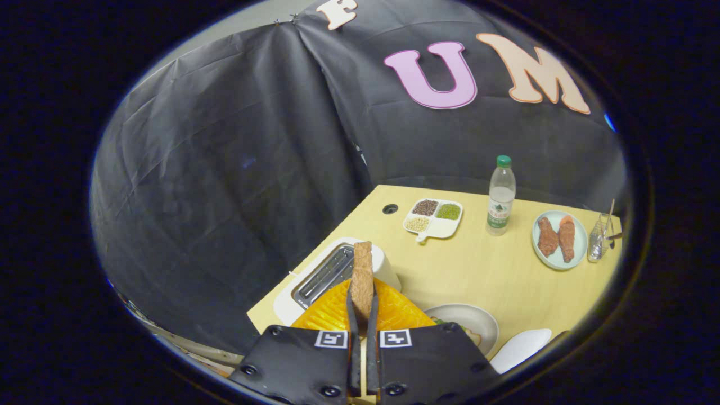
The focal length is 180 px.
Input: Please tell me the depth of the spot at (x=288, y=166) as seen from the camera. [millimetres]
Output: Around 670mm.
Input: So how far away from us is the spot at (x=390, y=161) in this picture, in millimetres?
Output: Around 747mm.
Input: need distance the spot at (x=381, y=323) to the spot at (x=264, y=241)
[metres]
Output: Around 0.737m.
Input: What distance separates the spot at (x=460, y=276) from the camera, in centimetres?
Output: Around 33.8cm.
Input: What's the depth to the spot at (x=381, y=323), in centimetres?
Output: Around 7.7cm.
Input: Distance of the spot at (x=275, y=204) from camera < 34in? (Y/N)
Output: Y.
